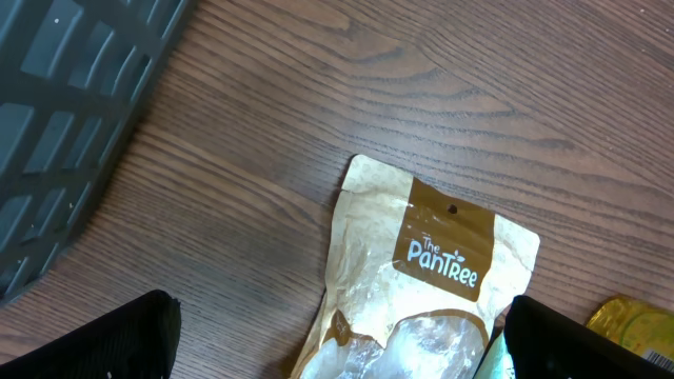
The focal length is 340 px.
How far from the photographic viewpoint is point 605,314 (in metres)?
0.258

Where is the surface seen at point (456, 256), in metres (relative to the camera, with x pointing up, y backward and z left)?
(-0.042, -0.218, -0.076)

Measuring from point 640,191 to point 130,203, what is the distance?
1.219ft

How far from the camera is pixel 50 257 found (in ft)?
0.663

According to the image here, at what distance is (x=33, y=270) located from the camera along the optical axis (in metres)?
0.191

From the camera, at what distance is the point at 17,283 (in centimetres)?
18.4

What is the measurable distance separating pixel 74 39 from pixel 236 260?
15.2cm

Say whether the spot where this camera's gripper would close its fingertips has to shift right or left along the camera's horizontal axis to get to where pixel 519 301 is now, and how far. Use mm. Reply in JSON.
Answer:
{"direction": "right", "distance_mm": 49}

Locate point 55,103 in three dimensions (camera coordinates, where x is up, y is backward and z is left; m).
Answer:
(0.035, -0.137, 0.115)

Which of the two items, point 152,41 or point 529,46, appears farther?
point 529,46

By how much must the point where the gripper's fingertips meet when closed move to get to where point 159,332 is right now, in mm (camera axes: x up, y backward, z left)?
(-3, 7, 45)

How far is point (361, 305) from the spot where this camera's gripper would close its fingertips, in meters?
0.119

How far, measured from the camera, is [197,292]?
0.768 ft

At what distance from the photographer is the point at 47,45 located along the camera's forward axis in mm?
120

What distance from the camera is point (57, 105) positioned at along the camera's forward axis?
0.139m

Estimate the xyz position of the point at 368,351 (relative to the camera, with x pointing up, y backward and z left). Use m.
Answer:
(-0.100, -0.213, -0.019)

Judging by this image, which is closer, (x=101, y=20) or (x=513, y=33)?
(x=101, y=20)

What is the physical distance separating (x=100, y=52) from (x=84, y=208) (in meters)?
0.109

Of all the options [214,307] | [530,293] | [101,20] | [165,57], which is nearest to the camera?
[101,20]

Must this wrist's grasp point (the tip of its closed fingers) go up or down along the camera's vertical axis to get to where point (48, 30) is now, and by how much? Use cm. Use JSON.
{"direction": "up", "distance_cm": 8.9}

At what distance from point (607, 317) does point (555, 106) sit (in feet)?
0.536

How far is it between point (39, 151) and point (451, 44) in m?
0.240

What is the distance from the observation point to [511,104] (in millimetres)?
244

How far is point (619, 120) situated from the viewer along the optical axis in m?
0.252

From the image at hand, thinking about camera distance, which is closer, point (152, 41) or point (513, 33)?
point (152, 41)

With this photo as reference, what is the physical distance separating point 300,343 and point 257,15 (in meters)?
0.227

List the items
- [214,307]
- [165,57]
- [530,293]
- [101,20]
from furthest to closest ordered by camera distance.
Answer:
[530,293] > [214,307] > [165,57] > [101,20]
